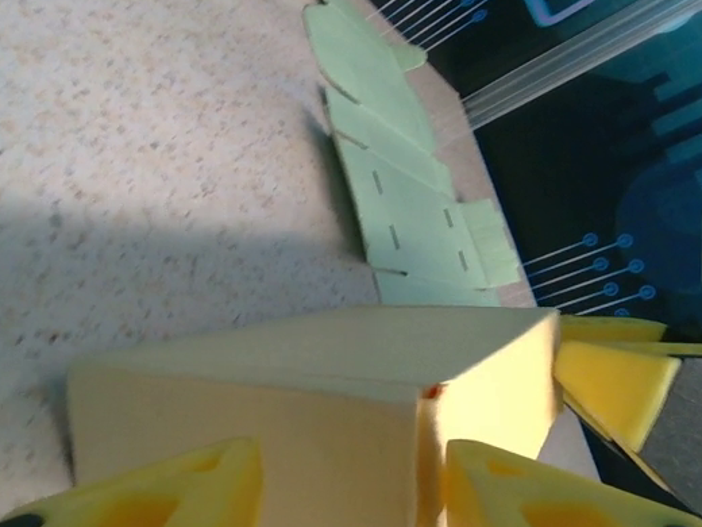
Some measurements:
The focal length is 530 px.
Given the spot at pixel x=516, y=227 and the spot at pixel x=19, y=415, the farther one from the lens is the spot at pixel x=516, y=227.
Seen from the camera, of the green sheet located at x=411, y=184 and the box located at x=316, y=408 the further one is the green sheet.
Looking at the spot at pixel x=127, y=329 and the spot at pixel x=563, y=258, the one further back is the spot at pixel x=563, y=258.
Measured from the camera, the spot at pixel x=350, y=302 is 11.8 inches away.
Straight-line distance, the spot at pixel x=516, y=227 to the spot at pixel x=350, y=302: 21.7 inches.
